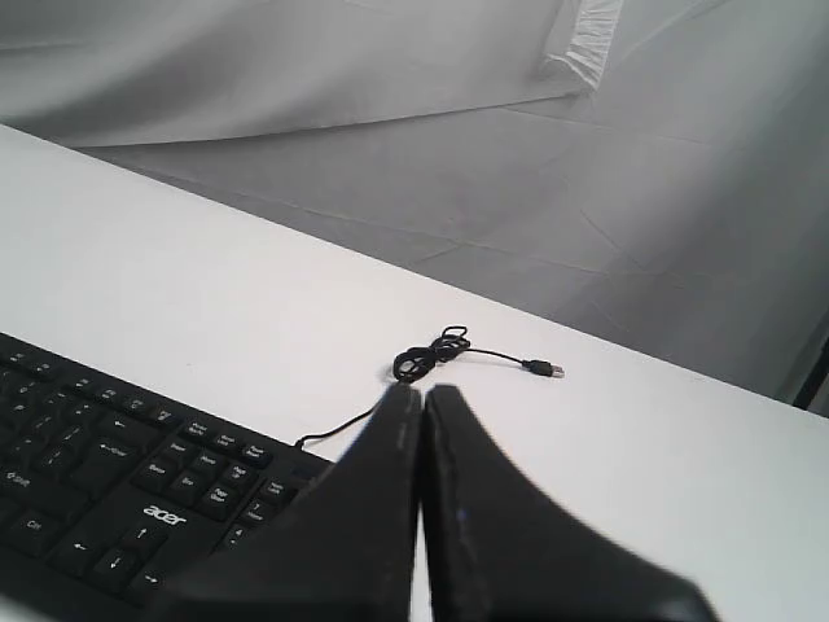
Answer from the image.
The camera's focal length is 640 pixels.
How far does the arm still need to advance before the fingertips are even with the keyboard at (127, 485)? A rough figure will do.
19 centimetres
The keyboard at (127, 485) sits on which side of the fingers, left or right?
Left
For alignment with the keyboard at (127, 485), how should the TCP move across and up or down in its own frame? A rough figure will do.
Left by 15 centimetres, down by 15 centimetres
